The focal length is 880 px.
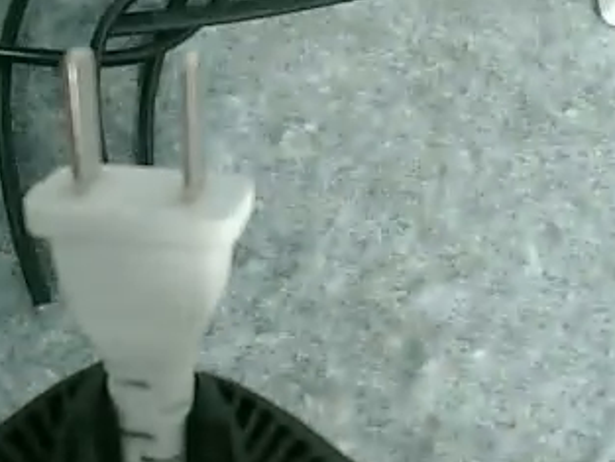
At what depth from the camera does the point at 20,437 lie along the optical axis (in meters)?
0.10

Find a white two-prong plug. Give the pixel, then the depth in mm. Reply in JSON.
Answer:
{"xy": [136, 248], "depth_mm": 93}

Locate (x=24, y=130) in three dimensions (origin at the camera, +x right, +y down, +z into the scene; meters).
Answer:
(-0.067, -0.024, 0.204)

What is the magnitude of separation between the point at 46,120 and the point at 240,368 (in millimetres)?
74

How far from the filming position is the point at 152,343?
103 millimetres

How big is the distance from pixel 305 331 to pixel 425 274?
33 mm

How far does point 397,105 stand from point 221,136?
0.05 metres

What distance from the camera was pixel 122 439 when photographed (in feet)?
0.38

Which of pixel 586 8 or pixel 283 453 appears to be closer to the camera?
pixel 283 453

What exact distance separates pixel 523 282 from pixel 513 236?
0.037ft

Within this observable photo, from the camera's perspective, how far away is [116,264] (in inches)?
3.71

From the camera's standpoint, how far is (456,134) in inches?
8.93

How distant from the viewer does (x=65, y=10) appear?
214 mm

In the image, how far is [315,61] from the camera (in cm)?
22.4

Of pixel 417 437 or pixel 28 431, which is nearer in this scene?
pixel 28 431

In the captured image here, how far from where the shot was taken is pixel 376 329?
21.0 cm

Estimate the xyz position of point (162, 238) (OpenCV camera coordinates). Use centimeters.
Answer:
(-1.5, 0.1, 9.2)

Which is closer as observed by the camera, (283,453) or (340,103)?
(283,453)
